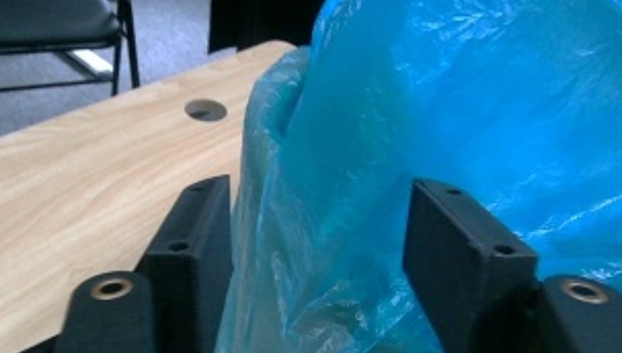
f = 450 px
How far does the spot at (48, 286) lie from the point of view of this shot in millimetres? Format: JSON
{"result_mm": 308}

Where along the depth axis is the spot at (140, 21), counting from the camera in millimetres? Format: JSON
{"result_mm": 2077}

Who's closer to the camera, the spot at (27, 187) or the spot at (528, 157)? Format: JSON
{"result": "spot at (528, 157)"}

